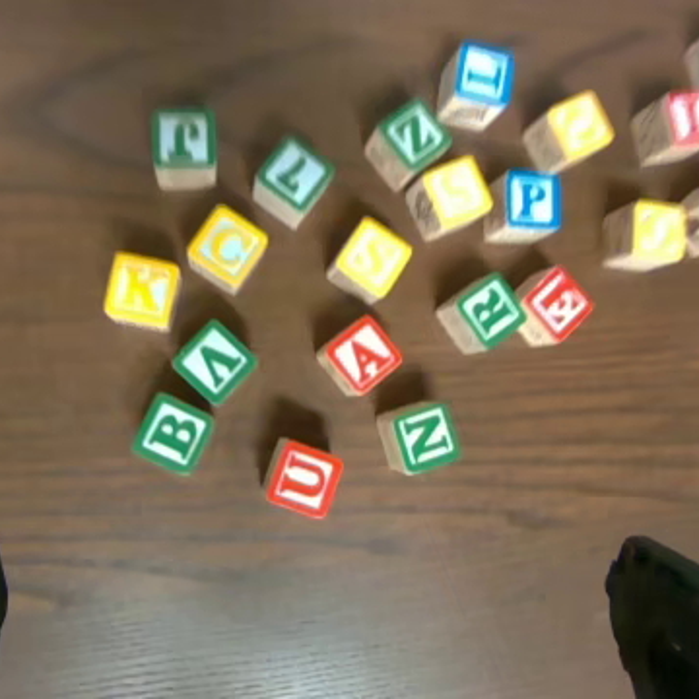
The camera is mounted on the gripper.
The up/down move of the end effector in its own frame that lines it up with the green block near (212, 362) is 65 mm down.
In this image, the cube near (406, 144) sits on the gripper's right.
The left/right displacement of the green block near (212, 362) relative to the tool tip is 42 mm left.
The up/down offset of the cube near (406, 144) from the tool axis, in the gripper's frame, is 25 mm up.
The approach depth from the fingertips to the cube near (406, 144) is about 267 mm.
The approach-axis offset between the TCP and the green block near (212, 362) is 197 mm.
